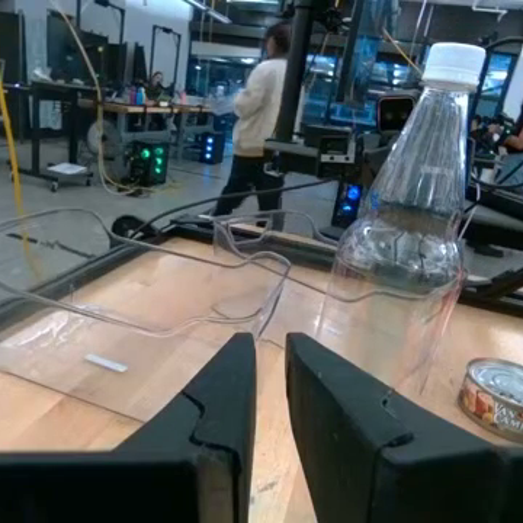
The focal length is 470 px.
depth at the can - 39.3 cm
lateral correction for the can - Right: 23.5 cm
